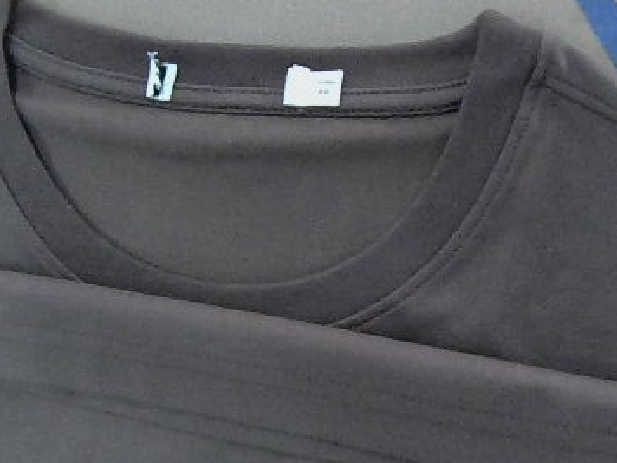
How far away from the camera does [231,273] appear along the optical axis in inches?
10.71

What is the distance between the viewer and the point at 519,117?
245 millimetres

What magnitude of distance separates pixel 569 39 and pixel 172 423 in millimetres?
181

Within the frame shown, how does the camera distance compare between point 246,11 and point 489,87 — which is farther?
point 246,11

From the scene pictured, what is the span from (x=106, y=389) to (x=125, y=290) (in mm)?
35

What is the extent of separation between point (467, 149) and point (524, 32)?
0.04 metres

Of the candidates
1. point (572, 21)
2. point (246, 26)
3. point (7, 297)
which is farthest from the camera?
point (7, 297)

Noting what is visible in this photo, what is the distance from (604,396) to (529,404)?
0.073ft

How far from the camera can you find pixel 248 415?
26.8 cm

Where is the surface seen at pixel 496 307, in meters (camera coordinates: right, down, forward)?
(0.059, 0.024, 0.248)

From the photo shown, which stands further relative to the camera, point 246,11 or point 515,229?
point 246,11

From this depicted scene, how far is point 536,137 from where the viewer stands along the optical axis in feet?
0.80

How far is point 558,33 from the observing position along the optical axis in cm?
24.4

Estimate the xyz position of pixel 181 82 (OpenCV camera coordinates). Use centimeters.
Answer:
(-4.3, -5.1, 27.6)

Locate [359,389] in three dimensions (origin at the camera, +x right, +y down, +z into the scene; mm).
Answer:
(17, 51, 258)

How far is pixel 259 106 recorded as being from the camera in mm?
269

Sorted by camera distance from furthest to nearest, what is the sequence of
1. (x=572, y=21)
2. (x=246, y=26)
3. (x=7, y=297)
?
(x=7, y=297) → (x=246, y=26) → (x=572, y=21)

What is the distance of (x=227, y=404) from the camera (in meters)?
0.27

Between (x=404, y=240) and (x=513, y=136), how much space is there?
0.05m

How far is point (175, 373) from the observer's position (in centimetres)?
27.6

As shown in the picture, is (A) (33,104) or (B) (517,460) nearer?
(B) (517,460)

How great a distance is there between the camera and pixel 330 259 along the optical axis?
0.862ft

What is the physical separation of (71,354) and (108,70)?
0.328 feet
